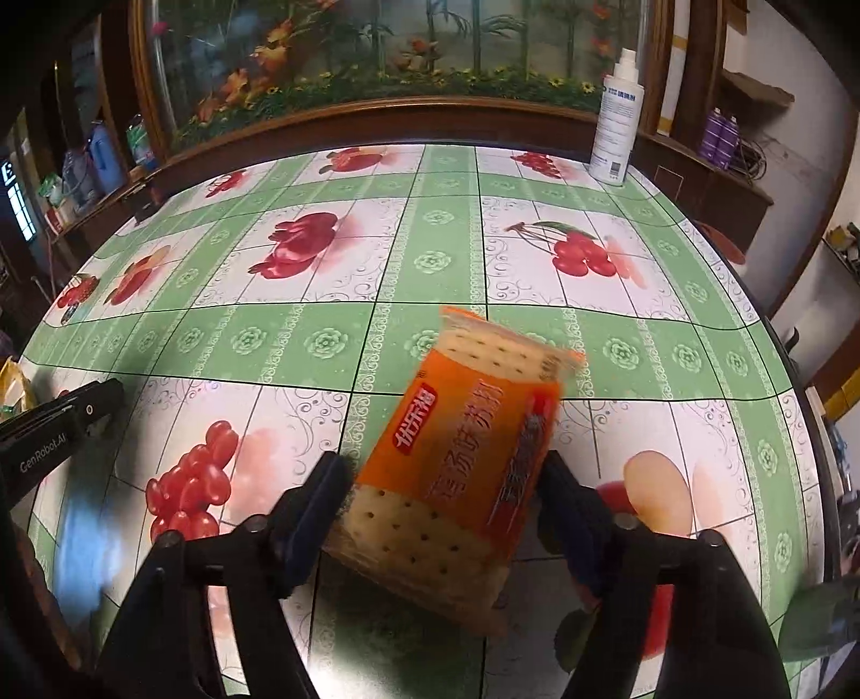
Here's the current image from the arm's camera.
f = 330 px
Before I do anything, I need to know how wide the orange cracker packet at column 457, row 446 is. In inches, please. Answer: Around 2.1 inches.
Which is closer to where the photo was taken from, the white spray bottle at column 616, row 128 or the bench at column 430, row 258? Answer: The bench.
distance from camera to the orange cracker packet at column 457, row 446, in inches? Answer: Around 4.2 inches.
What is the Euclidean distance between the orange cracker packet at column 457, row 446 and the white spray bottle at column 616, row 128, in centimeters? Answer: Around 36.0 centimeters.
